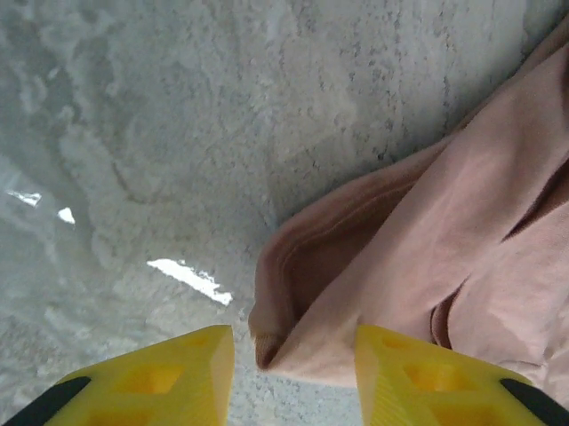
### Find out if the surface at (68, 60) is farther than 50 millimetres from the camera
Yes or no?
yes

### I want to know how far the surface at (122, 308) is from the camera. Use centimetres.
10.3 centimetres

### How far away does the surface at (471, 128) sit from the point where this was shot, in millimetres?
95 millimetres

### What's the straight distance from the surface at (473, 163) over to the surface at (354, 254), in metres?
0.042 metres

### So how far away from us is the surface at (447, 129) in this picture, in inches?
4.5 inches

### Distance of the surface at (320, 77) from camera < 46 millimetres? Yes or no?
no

